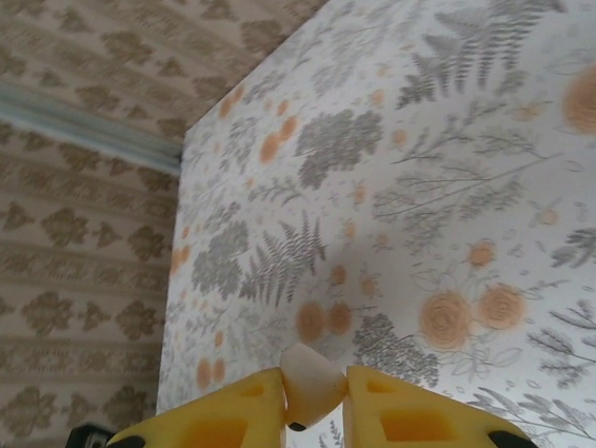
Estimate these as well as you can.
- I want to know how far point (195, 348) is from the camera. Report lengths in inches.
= 22.5
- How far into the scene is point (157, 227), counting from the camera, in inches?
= 31.4
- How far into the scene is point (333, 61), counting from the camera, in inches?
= 18.4
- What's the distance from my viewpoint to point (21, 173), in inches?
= 26.6
